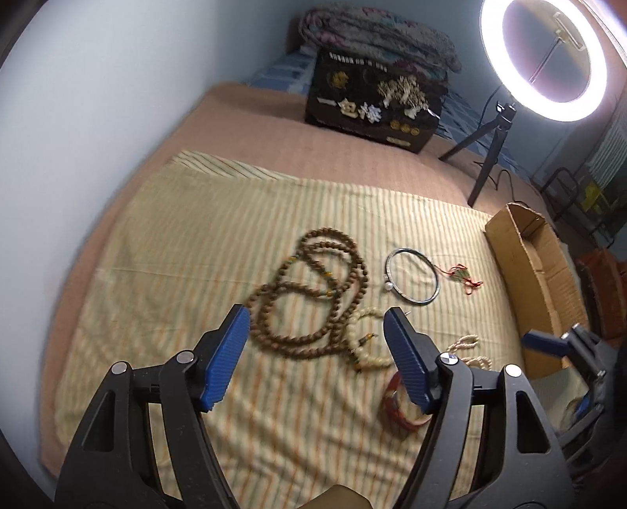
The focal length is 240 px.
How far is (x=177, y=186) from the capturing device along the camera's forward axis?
249 millimetres

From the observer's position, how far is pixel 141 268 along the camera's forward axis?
0.631ft

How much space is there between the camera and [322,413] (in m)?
0.17

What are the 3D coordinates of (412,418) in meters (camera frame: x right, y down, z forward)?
(0.089, 0.150, 0.169)

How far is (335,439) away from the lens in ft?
0.51

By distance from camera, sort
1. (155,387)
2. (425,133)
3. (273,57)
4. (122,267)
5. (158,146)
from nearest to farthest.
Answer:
(155,387)
(122,267)
(158,146)
(425,133)
(273,57)

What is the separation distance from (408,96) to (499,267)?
0.31 metres

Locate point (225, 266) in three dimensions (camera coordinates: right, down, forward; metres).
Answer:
(-0.081, 0.011, 0.214)

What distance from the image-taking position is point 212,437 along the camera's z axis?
0.14 metres

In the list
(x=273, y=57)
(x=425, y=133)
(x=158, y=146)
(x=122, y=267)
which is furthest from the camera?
(x=273, y=57)

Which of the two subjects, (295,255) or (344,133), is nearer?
(295,255)

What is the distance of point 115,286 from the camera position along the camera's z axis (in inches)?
6.99

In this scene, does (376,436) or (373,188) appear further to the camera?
(373,188)

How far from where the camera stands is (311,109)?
360 millimetres

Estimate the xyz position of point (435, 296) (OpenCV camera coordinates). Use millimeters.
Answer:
(132, 47, 239)

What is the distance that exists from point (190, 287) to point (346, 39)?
1.07m

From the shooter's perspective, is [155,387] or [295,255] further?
[295,255]

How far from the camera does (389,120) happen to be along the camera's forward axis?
35.7cm

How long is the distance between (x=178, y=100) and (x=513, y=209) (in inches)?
23.00

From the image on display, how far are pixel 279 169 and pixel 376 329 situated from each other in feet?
0.74

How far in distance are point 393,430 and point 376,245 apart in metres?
0.19

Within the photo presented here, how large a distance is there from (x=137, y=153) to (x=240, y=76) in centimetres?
41.0

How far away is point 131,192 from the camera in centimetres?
23.4
